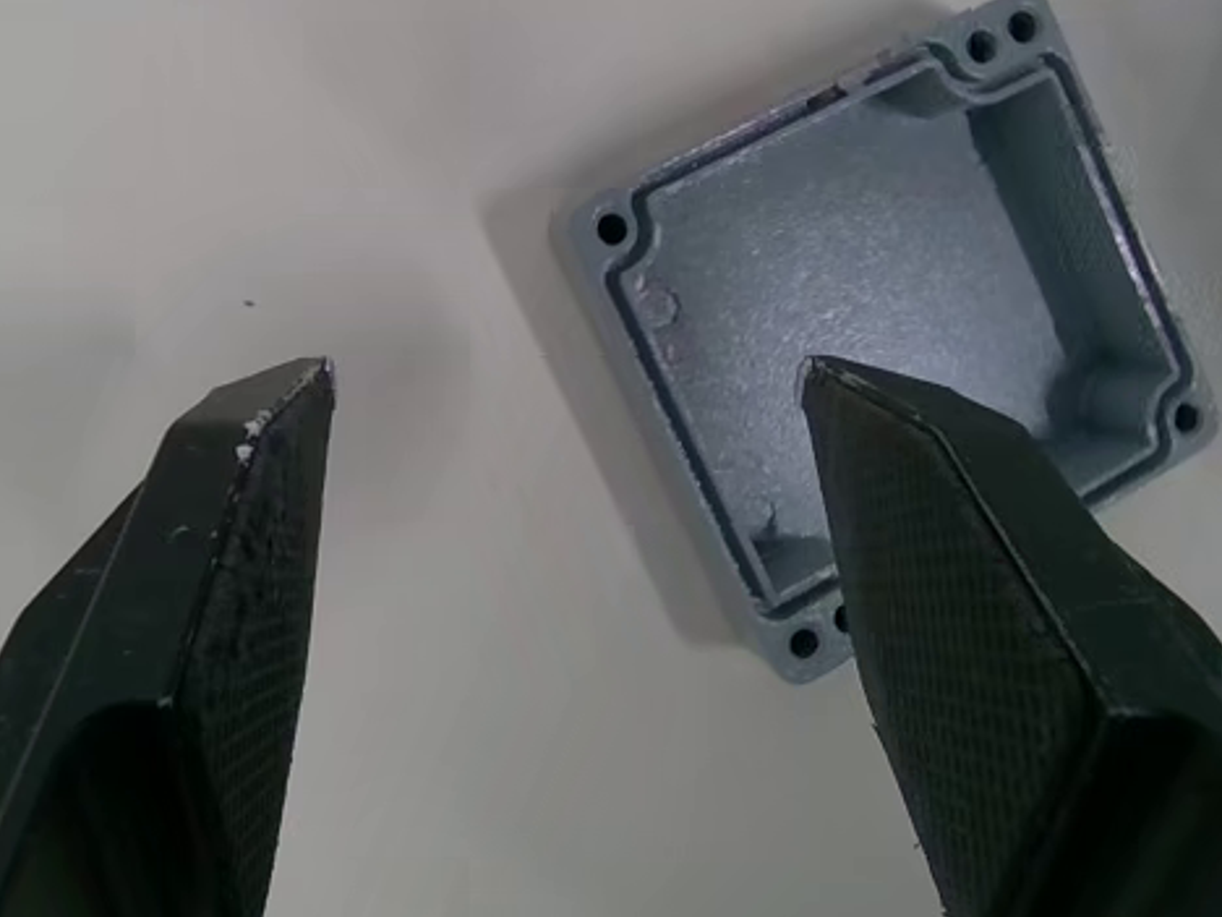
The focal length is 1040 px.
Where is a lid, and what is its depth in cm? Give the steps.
Location: (886, 314)
Endpoints: (652, 458), (1132, 222)
Size in pixels = sqrt((1132 - 652)**2 + (458 - 222)**2) = 535 px
Actual size ~ 7.4 cm
Distance from the camera = focal length * actual size / size in pixels = 1040 * 7.4 / 535 = 14.4 cm
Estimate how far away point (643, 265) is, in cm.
13.5
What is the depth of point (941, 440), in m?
0.074
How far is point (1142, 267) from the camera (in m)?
0.140
